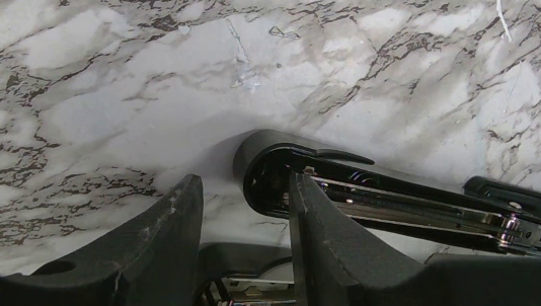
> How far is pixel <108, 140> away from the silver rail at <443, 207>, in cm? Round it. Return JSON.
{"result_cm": 14}
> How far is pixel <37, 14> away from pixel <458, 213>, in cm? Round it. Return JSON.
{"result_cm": 18}
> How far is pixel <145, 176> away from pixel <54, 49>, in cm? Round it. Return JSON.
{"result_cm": 5}
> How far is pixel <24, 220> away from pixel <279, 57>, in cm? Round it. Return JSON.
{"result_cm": 11}
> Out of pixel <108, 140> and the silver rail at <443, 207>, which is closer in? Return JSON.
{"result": "pixel <108, 140>"}
